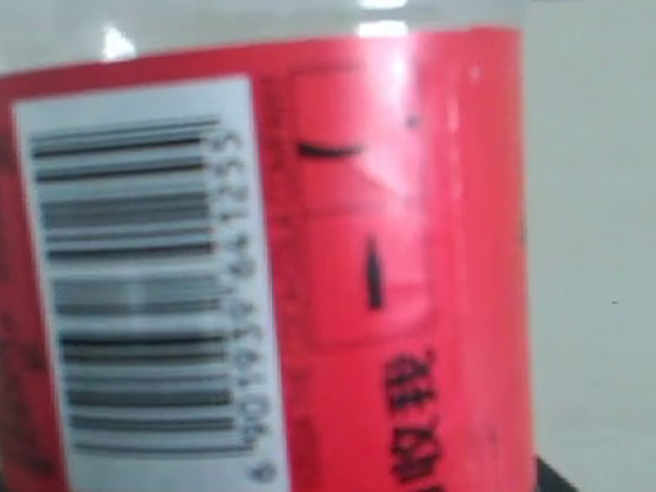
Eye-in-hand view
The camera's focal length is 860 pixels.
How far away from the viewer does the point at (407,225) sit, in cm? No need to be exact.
The camera is 7 cm from the point at (407,225).
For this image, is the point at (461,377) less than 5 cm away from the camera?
No
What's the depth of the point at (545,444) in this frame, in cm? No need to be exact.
Close to 35 cm.
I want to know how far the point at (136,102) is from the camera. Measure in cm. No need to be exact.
I'd say 7 cm.
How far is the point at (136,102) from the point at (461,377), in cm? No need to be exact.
Somewhere around 4 cm.
